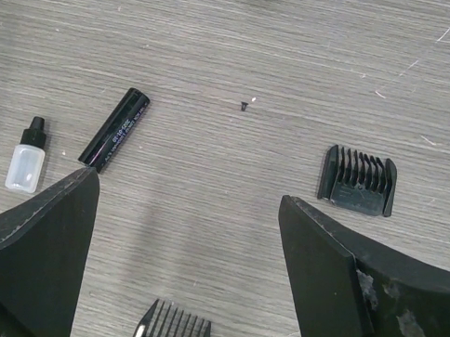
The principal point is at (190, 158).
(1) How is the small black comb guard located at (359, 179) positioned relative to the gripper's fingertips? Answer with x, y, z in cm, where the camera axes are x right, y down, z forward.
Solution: (12.0, -0.2, 12.7)
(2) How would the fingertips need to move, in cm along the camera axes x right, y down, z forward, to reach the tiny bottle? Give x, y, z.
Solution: (-11.0, -1.5, 12.9)
